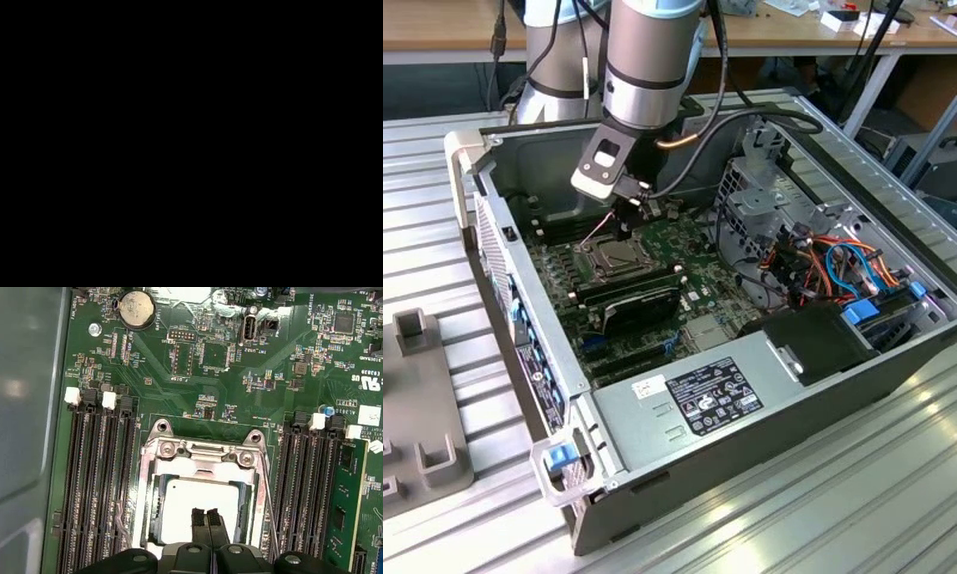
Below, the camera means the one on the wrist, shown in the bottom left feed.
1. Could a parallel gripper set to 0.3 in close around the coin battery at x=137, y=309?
No
